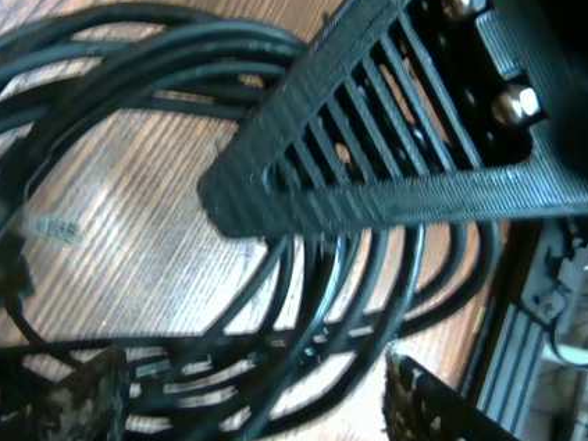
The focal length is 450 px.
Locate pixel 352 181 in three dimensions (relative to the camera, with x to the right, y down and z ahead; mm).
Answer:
(12, -8, 92)

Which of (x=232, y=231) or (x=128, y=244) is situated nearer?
(x=232, y=231)

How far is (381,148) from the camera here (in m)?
0.09

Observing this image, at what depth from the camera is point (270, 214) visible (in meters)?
0.09

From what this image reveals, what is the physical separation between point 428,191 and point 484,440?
4.3 cm

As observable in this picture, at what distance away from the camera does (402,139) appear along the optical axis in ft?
0.29

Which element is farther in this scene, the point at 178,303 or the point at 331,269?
the point at 178,303

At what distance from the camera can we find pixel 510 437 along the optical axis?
0.06 metres

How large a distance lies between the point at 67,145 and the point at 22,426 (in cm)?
6.5

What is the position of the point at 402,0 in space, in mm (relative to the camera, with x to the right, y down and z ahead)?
(19, -39, 81)

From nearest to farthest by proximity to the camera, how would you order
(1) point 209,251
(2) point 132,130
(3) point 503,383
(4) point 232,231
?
(4) point 232,231 < (2) point 132,130 < (1) point 209,251 < (3) point 503,383

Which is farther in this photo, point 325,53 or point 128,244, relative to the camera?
point 128,244

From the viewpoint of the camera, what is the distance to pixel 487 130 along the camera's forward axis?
0.284 feet

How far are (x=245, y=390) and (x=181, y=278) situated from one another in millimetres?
120

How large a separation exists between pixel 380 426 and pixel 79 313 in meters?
0.20

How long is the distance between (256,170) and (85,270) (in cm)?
13.6

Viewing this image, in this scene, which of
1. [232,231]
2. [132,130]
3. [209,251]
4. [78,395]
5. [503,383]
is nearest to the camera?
[78,395]

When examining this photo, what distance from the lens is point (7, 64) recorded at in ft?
0.31

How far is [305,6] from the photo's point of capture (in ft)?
0.84

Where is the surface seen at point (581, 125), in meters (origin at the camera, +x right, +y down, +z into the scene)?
(0.048, -0.016, 0.079)

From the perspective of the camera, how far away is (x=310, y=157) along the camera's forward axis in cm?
9.3

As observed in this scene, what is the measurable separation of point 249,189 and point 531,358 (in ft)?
1.10

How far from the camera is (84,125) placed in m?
0.10
